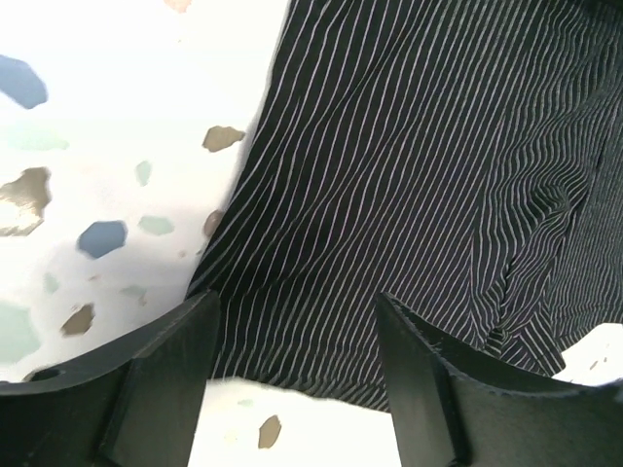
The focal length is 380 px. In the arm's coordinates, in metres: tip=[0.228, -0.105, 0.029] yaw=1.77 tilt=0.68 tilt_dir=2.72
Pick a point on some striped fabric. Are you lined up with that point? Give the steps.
Striped fabric: pixel (435, 162)
Going straight down, the gripper lands at: (278, 280)
Error right in the image ≈ 0.082 m
Error up in the image ≈ 0.048 m
Image right, in the arm's axes = (cos(yaw), sin(yaw)) = (cos(1.77), sin(1.77)) = (-0.198, 0.980)
Image up, in the arm's axes = (-sin(yaw), cos(yaw)) = (-0.980, -0.198)
Move = error right * image right + error up * image up = 0.082 * (-0.198, 0.980) + 0.048 * (-0.980, -0.198) = (-0.063, 0.071) m
Target = tip + move = (0.228, -0.105) + (-0.063, 0.071) = (0.165, -0.034) m
Length of the move = sqrt((-0.063)^2 + 0.071^2) = 0.095 m
Lined up (within 0.02 m)? 0.095 >= 0.02, so no
